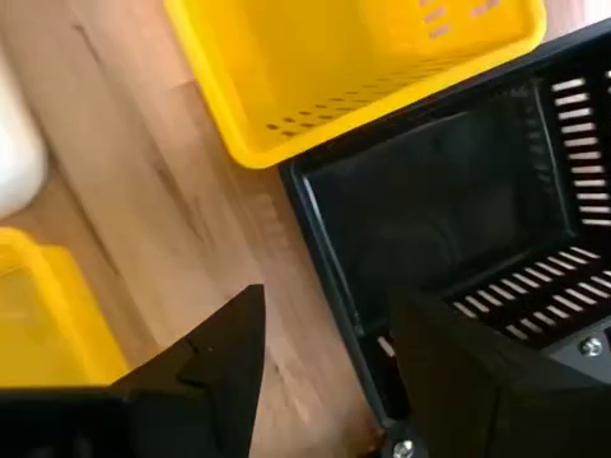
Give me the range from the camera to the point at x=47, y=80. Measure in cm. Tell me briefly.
Seen from the camera, the point at x=47, y=80 lies at a depth of 16 centimeters.
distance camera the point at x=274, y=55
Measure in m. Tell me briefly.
The distance between the lens and the point at x=274, y=55 is 0.18 meters.
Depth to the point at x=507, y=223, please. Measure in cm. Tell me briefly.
Measured from the camera, the point at x=507, y=223 is 21 centimeters away.
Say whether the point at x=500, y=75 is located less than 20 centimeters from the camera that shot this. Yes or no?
Yes.
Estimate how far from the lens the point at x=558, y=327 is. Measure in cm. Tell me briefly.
The range from the camera to the point at x=558, y=327 is 17 centimeters.
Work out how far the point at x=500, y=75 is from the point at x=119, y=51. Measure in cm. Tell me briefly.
Measured in 3D, the distance from the point at x=500, y=75 to the point at x=119, y=51 is 15 centimeters.
